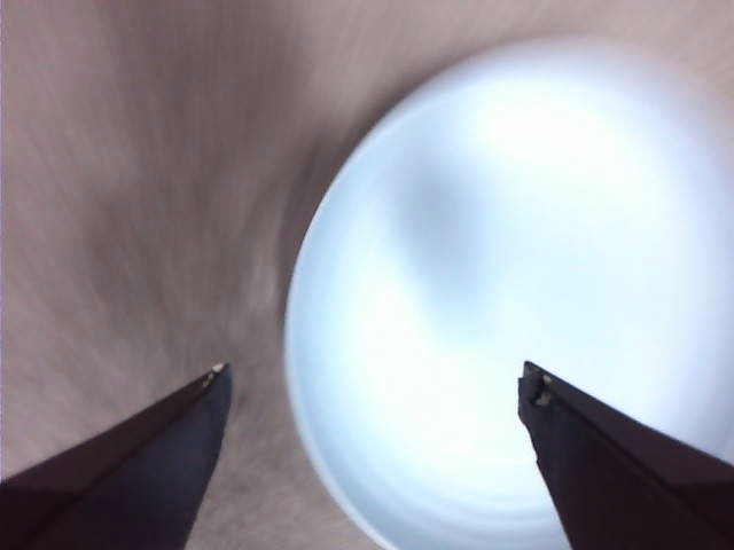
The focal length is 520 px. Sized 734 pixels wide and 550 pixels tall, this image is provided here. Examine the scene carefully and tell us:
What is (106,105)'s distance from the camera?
19.8cm

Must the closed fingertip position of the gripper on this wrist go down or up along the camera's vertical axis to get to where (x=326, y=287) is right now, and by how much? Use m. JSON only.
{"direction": "up", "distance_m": 0.023}

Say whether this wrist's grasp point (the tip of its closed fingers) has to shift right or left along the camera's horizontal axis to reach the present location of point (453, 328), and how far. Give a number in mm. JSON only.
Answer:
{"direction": "right", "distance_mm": 32}

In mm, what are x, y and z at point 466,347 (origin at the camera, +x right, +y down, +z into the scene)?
(37, 30, 213)

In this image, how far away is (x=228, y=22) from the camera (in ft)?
0.661

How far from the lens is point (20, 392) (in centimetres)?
19.8

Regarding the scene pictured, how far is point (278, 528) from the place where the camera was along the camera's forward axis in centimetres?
21.1

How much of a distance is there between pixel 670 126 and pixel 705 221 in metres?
0.043

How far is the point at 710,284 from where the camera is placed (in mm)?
221

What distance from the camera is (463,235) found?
0.211 m

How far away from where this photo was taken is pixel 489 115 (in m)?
0.200

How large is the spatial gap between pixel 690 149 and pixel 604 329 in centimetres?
8.0

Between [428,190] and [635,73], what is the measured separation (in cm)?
9.0

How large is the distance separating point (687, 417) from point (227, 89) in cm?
23.2

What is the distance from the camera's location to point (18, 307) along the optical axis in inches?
7.76

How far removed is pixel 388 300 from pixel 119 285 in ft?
0.341

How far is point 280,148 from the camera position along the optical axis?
20.7 centimetres

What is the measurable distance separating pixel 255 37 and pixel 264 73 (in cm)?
1.4

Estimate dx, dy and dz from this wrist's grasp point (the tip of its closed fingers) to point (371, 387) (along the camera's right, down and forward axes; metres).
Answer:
(-0.002, 0.018, 0.077)

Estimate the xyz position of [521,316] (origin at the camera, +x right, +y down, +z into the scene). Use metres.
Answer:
(0.060, 0.017, 0.216)

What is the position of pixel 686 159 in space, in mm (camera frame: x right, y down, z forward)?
(125, -47, 211)

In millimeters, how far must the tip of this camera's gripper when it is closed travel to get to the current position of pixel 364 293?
77
